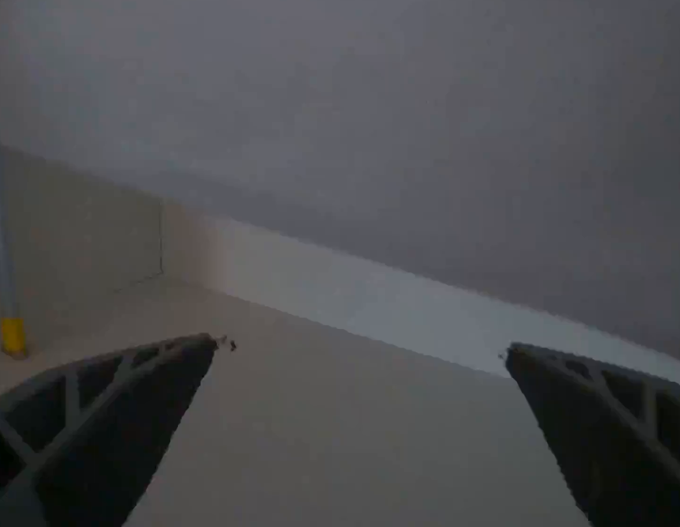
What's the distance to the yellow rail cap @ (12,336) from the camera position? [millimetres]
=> Its depth is about 476mm.
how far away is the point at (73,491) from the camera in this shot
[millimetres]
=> 70mm from the camera.
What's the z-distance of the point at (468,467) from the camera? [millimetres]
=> 422mm from the camera.
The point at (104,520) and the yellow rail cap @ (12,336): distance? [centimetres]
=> Somewhere around 51.0cm.
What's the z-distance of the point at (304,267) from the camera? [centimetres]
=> Maybe 62.5cm.
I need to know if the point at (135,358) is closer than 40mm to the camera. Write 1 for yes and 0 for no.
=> 0
